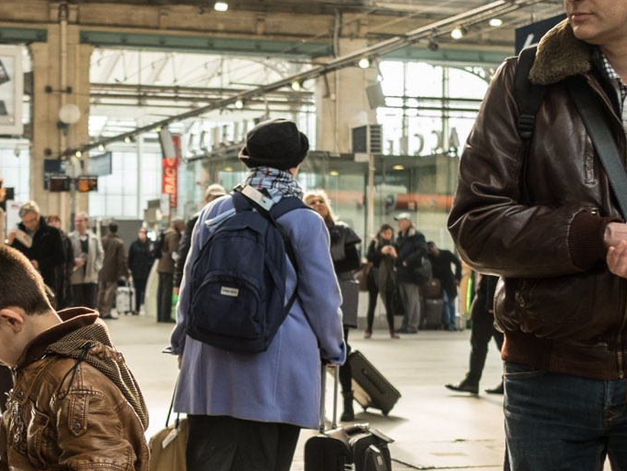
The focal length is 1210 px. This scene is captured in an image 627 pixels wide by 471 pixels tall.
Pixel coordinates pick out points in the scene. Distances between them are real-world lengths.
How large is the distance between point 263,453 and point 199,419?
0.86 ft

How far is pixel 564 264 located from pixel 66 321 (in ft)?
3.17

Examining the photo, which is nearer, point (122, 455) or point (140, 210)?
point (122, 455)

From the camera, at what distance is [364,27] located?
26007 mm

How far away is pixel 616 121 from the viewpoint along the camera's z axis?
2.41 m

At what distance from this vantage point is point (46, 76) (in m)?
23.8

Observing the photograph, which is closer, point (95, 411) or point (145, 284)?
point (95, 411)

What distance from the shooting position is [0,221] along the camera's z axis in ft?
24.3

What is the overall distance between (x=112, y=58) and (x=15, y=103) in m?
15.7

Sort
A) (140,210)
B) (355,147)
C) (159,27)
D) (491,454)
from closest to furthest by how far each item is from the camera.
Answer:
(491,454)
(355,147)
(159,27)
(140,210)

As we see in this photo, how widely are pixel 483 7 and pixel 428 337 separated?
4479 millimetres

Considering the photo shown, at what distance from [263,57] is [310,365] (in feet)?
73.3

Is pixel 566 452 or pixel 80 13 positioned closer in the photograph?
pixel 566 452

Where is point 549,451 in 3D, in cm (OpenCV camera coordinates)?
(45, 41, 239)

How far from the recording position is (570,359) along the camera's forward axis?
2.35 m

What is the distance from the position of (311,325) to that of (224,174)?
16864 mm

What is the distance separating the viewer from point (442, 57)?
27.3 meters

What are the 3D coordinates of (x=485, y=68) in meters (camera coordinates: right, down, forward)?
(3.86, -3.79, 28.45)

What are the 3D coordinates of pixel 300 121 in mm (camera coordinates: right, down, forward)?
(-398, -3221, 34646)

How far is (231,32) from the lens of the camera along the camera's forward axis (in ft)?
81.9

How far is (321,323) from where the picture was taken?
445cm

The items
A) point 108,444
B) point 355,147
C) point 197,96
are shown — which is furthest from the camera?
point 197,96

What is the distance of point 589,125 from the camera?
240cm
